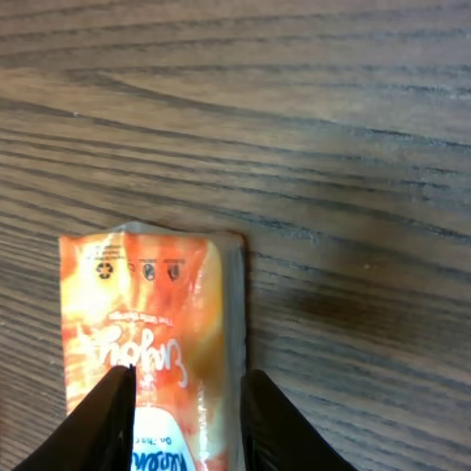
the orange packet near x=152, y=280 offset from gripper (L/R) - Left: 1 cm
